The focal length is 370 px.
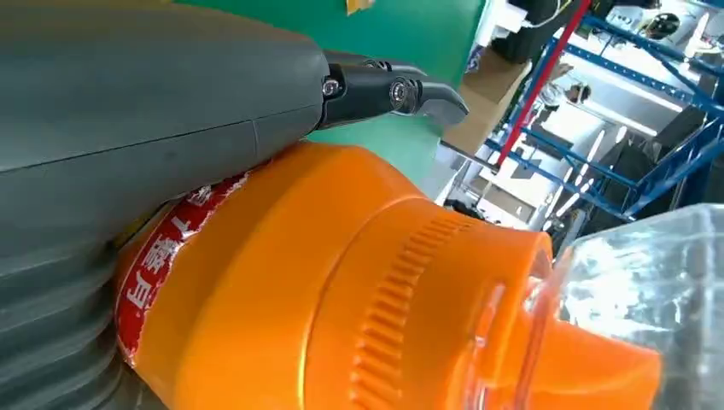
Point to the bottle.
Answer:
(341,290)

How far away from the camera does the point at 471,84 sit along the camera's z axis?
0.935m
